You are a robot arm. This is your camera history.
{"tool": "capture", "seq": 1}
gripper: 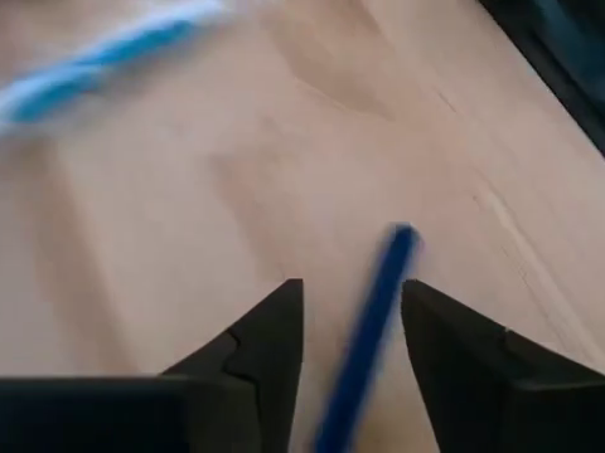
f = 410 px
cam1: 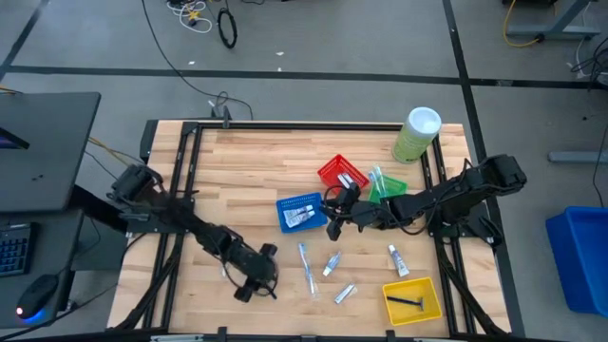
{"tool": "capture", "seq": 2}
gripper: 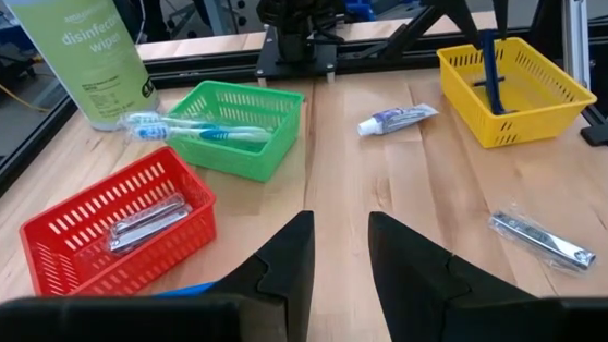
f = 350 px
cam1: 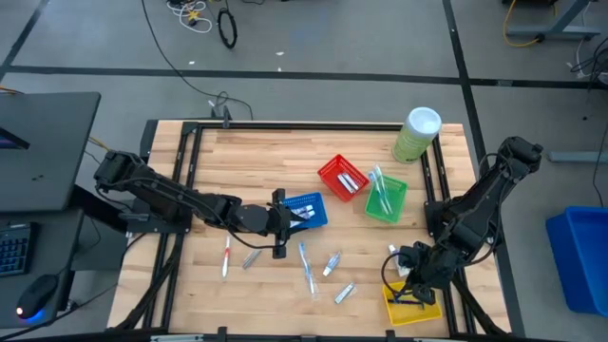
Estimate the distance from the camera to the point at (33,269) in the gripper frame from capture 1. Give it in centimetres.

12.8 centimeters

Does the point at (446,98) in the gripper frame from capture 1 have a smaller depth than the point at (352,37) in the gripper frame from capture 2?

yes

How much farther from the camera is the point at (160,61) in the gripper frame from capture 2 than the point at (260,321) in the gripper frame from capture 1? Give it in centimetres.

54.6 centimeters

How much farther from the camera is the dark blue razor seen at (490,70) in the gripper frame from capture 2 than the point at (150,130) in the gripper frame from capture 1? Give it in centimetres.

25.5 centimeters

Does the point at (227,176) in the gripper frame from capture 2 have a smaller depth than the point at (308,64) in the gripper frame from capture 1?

no

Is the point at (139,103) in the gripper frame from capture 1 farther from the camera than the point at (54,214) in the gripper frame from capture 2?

no

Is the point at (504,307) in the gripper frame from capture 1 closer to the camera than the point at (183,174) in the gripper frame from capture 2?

yes

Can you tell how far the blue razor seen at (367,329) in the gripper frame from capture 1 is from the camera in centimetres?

13.0 centimeters

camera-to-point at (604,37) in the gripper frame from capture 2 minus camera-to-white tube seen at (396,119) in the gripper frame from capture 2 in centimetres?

7.4 centimeters

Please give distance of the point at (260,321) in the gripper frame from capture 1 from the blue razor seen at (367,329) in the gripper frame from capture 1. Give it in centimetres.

6.0 centimeters

